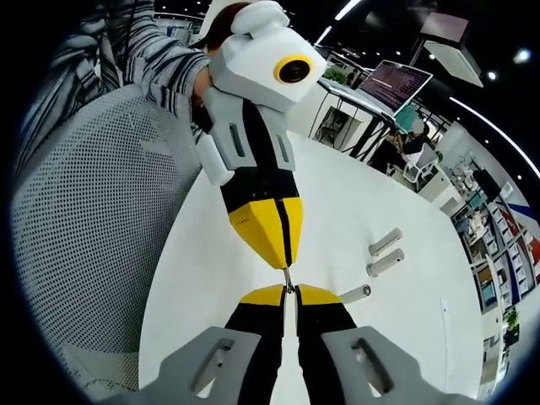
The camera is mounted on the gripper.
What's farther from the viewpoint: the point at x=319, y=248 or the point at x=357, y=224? The point at x=357, y=224
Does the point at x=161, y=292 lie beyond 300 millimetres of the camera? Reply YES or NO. NO
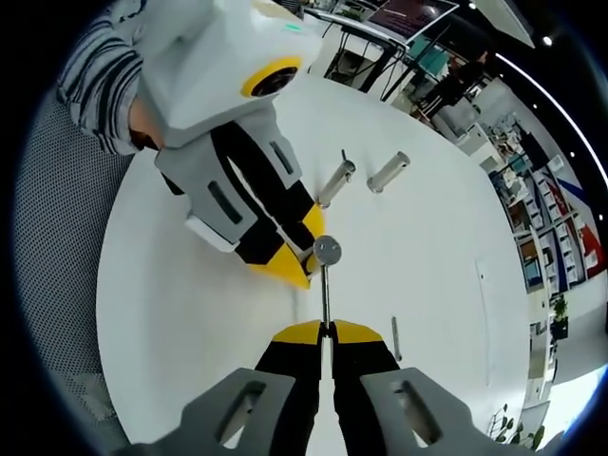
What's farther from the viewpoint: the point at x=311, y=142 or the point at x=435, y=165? The point at x=435, y=165
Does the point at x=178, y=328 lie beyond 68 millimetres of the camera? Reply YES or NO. YES
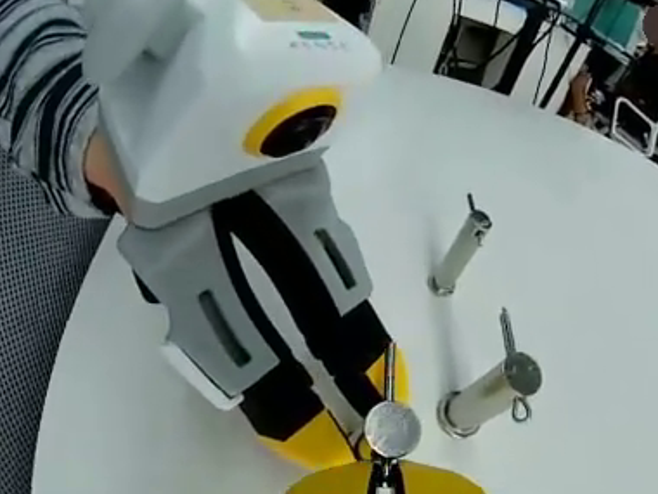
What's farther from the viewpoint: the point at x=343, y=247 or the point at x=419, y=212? The point at x=419, y=212
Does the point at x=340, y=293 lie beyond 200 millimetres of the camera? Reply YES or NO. NO
